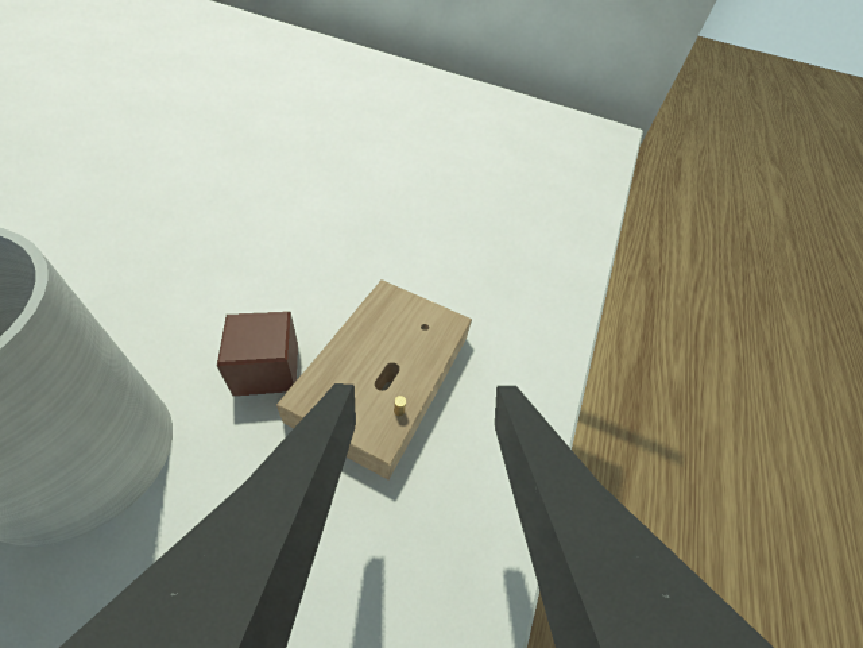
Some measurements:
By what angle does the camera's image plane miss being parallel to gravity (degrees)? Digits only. 51
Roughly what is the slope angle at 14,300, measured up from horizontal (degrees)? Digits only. 90
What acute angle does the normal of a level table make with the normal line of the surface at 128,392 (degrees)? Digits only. 90
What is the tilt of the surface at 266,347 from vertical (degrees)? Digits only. 90
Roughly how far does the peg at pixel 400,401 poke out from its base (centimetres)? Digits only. 1.0
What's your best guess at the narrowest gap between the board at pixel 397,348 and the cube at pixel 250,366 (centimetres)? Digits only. 0.5
